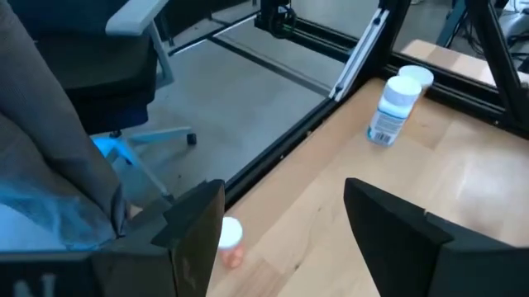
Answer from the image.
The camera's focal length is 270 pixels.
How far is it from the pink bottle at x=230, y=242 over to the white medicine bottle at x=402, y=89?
26.2 centimetres

